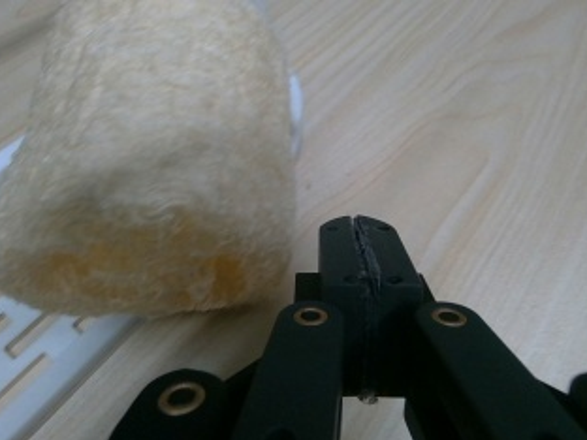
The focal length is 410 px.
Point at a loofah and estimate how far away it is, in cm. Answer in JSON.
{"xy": [140, 222], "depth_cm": 8.3}
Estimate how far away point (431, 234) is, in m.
0.143
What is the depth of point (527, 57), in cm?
18.5
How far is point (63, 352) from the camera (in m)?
0.115
